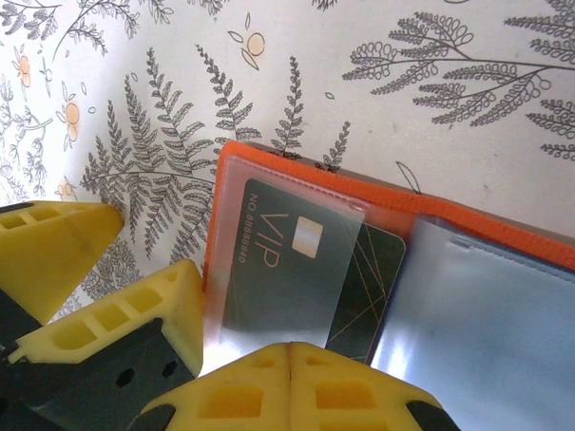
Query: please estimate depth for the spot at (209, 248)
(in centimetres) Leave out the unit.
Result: 14.5
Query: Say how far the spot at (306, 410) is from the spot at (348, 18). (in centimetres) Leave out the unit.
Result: 10.0
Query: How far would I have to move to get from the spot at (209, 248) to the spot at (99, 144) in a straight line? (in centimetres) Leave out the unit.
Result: 9.0
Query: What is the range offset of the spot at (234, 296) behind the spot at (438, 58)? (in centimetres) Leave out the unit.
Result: 4.5
